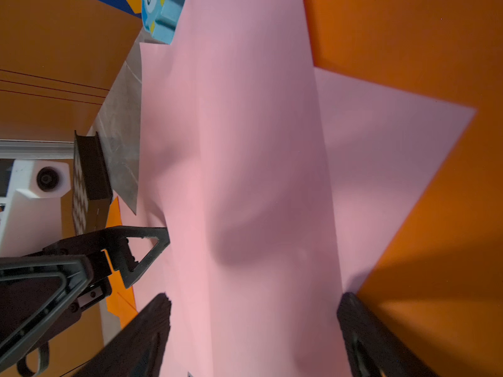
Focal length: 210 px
hmm, the pink sheet seen at (220, 182)... left of my hand or right? left
Quick one: gripper-relative move to the small blue toy, all three components, in cm? 7.4 centimeters left, then 12.6 centimeters up, then 14.0 centimeters forward
depth of the pink sheet seen at (220, 182)
Answer in cm. 15.4 centimeters
Find the gripper-frame vertical offset from the pointing axis to the pink sheet seen at (220, 182). Answer in cm. 2.0 centimeters up
